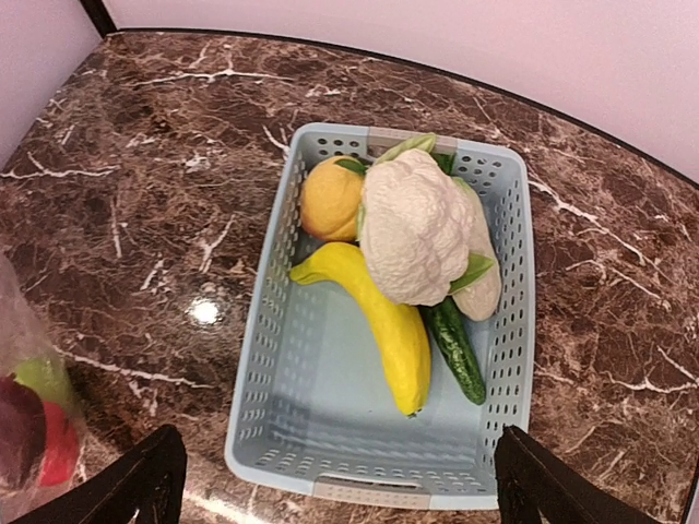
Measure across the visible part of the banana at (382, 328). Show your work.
Physical size ≈ 14.3 cm
Opposite edges: (318, 250), (428, 384)
Size in the image = √((428 − 318)² + (384 − 250)²) = 173 px
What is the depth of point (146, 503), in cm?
7.4
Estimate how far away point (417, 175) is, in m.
0.24
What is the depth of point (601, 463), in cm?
27.8
